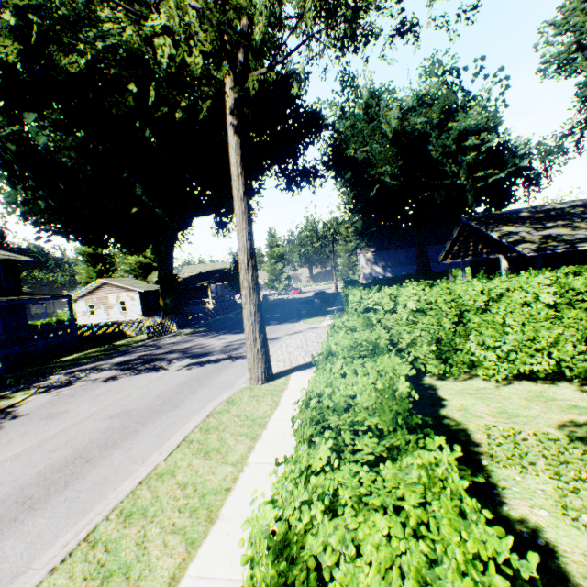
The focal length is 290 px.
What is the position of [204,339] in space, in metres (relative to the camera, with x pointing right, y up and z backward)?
(-6.42, -3.36, -21.30)

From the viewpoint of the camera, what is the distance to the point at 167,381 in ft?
40.4

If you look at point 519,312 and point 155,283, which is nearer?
point 519,312

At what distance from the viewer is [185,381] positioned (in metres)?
12.0

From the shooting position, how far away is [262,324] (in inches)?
409

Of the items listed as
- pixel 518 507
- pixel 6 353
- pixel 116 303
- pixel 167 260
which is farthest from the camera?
pixel 116 303

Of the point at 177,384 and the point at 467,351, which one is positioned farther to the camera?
the point at 177,384

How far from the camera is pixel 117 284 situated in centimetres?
3869

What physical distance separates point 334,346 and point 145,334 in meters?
27.3

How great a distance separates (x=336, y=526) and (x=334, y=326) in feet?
21.8

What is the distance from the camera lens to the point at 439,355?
895 cm

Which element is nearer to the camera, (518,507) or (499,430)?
(518,507)

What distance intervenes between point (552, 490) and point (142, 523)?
633 centimetres

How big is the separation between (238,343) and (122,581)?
14.9m

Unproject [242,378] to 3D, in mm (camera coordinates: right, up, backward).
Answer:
(-1989, -3315, -11469)

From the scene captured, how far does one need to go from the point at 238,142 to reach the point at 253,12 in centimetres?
345

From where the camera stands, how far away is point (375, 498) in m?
1.70

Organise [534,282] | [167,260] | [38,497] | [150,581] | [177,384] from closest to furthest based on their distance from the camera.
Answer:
[150,581] → [38,497] → [534,282] → [177,384] → [167,260]

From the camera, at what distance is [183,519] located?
4598 mm

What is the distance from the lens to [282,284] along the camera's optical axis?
221 feet

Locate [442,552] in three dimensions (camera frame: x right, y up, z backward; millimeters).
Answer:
(727, -1264, -1432)

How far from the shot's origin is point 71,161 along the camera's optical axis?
1861 centimetres

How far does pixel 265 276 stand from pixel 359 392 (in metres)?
70.8
